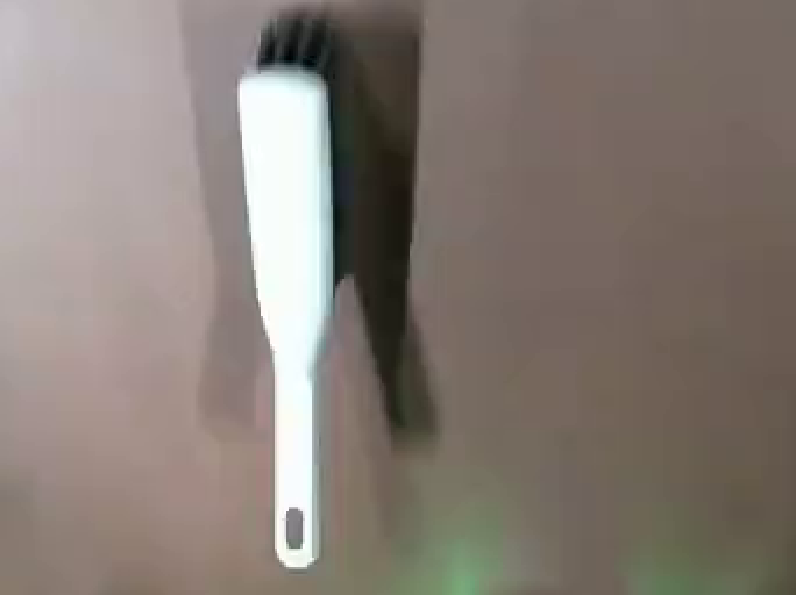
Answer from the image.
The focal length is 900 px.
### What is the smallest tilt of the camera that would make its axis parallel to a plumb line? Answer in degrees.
34°

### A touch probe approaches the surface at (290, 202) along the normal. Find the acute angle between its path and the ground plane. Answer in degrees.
85°

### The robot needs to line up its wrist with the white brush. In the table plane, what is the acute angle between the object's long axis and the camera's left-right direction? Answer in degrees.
89°

